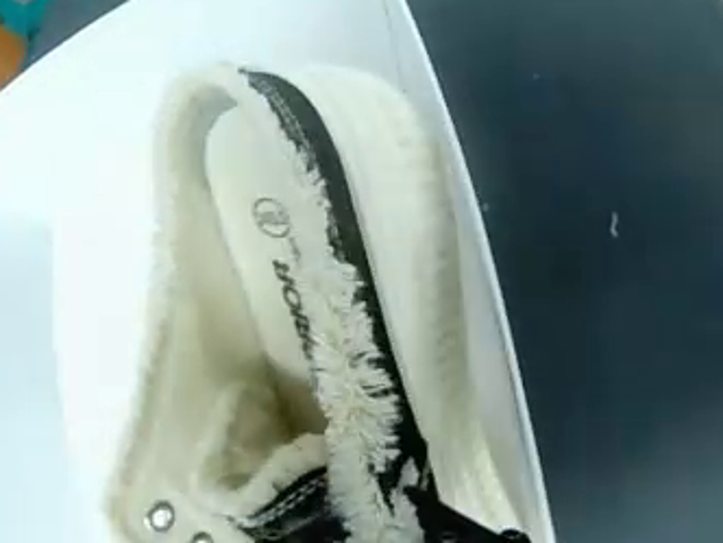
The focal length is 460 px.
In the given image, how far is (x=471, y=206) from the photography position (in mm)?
250

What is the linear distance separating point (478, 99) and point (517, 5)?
0.10m

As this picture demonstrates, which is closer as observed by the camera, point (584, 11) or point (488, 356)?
point (488, 356)

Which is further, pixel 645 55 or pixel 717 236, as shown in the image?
pixel 645 55

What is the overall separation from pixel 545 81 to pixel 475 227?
0.370ft

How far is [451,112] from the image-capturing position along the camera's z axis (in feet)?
0.87

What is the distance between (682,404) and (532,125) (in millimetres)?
184

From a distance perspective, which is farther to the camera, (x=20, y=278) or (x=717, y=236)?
(x=20, y=278)

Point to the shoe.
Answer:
[279,319]

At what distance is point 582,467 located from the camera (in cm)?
20.6

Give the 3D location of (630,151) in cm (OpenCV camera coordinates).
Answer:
(16.0, -7.8, 23.9)

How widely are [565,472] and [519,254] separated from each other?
0.393 ft

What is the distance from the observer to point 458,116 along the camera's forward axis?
26.5cm

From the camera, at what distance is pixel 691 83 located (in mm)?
241

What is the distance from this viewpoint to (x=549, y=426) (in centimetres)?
21.5

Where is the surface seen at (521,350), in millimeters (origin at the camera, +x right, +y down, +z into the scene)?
(83, 40, 227)

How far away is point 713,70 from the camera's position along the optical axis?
0.787ft

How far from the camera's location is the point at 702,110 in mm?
236
